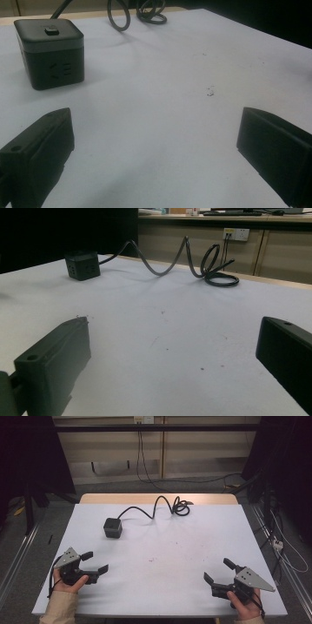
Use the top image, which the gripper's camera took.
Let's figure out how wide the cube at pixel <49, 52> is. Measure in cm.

approx. 6.0 cm

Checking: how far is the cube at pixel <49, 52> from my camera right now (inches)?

approx. 7.3 in

